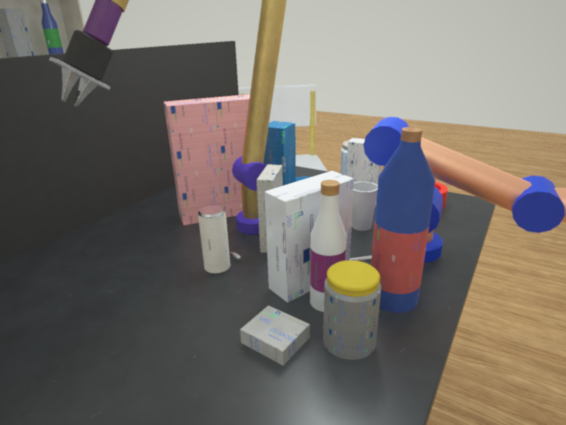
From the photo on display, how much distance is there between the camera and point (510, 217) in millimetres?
2602

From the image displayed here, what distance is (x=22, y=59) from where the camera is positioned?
83.9cm

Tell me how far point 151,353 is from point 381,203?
43.2 centimetres

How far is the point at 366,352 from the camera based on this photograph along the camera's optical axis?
60.5 cm

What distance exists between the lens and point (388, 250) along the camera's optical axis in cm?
66.5

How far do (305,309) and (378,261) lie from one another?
154mm

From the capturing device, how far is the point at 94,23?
0.690m

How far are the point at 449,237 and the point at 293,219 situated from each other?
0.461 metres

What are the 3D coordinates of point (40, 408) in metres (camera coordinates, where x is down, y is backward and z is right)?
(0.263, -0.545, -0.325)

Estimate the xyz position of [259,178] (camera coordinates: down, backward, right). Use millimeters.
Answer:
(-69, -834, -49)

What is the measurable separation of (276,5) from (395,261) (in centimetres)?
55.5

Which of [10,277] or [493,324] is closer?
[10,277]

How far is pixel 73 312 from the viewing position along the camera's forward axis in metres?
0.726

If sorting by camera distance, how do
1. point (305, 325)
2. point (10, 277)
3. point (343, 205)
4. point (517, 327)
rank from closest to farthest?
point (305, 325) < point (343, 205) < point (10, 277) < point (517, 327)

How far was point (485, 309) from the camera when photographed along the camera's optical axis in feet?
5.839

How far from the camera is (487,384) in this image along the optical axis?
1415mm

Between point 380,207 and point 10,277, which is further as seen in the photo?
point 10,277

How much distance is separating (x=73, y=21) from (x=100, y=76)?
1432mm

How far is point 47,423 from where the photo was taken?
524 millimetres

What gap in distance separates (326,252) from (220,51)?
3.110 feet

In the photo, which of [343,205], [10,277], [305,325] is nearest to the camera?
[305,325]

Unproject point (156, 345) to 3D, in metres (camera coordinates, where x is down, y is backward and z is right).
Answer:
(0.212, -0.648, -0.203)

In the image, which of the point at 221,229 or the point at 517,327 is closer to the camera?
the point at 221,229
